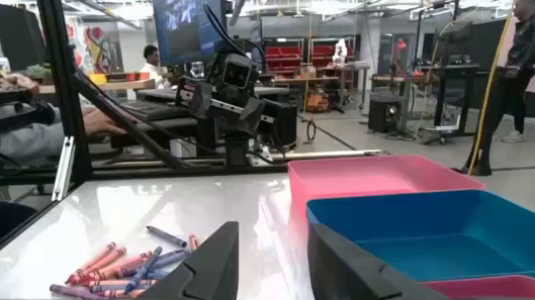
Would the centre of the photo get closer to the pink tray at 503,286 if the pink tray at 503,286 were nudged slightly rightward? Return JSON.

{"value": "no"}

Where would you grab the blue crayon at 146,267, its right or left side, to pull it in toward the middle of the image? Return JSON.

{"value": "right"}

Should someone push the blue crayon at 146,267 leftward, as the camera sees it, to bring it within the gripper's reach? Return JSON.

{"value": "no"}

